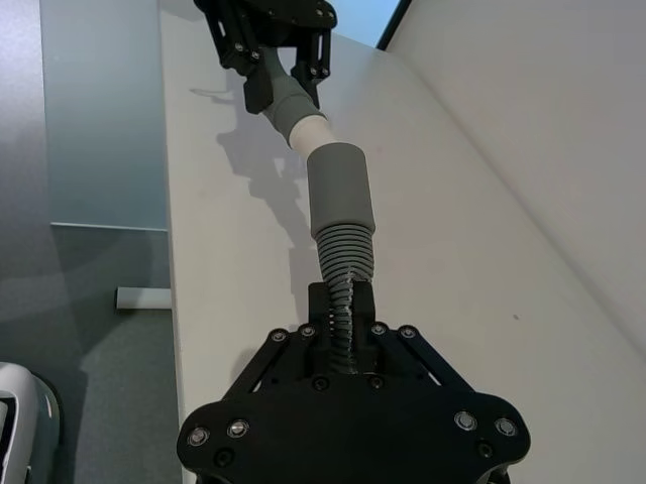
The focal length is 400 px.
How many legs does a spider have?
A spider has eight legs.
what is distance of the socket hose at (343, 264) to the camera
Report lengths in millimeters. Digits only.
168
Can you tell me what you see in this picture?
Two black grippers are holding a grey hose-like object with a pale section in it, above a white table.
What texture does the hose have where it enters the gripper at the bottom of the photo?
It has closely spaced ridges running around it.
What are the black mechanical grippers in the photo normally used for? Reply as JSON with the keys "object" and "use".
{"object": "black mechanical gripper", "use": "grasping and holding things"}
